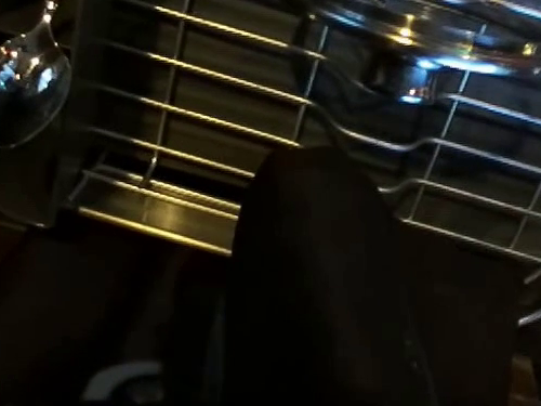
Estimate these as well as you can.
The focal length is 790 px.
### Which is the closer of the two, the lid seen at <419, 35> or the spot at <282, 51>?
lid seen at <419, 35>

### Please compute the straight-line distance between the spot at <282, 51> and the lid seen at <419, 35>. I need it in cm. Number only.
15.9

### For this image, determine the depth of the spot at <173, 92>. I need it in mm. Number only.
525

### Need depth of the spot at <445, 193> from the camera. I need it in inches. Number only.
21.1

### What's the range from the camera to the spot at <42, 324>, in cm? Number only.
44.2

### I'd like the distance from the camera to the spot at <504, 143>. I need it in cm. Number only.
51.6

